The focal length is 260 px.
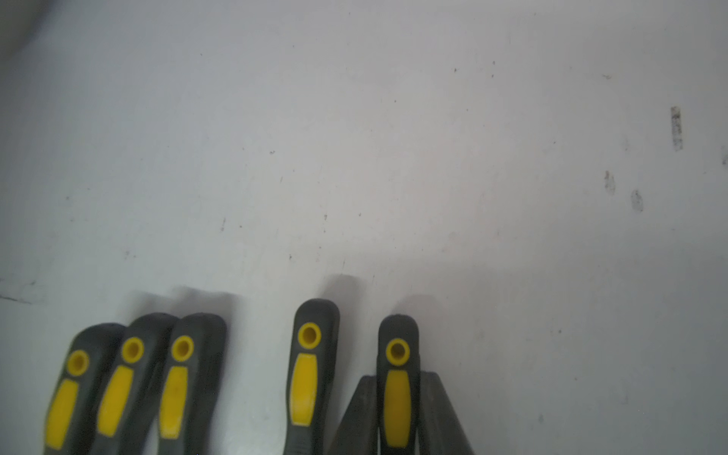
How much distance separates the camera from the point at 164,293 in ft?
0.369

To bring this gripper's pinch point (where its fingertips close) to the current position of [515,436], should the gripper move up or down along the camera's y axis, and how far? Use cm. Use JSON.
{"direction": "down", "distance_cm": 2.0}

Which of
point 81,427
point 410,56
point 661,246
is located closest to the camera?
point 81,427

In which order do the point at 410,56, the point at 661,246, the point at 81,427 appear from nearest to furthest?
the point at 81,427 < the point at 661,246 < the point at 410,56

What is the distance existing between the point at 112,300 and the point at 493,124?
0.195m

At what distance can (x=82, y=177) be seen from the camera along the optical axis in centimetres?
12.7

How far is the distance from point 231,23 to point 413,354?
19.5cm

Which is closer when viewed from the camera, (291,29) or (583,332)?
(583,332)

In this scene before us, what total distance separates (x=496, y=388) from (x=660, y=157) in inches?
5.17

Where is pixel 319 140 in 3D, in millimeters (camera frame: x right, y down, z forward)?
(-30, -46, 130)

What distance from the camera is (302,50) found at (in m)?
0.145

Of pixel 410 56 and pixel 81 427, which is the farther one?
pixel 410 56

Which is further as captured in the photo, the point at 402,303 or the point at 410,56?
the point at 410,56

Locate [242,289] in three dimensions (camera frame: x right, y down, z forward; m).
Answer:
(-0.060, 0.022, 0.112)

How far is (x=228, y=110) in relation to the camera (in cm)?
13.6

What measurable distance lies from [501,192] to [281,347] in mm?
118

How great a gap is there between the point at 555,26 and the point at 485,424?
195 millimetres

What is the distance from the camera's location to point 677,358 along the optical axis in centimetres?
10.1

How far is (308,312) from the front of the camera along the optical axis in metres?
0.091

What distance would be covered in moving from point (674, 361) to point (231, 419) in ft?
0.585

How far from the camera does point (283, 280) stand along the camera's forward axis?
0.112 m

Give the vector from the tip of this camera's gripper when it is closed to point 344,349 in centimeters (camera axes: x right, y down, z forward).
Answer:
(-1.9, -0.8, 1.0)

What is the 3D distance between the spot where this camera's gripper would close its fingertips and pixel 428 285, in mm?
39

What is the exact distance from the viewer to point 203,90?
0.457 feet

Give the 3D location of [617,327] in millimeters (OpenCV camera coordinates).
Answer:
(99, 35, 105)

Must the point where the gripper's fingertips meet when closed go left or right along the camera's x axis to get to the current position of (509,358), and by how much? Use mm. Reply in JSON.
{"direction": "right", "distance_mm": 48}

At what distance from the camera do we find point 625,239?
0.114m
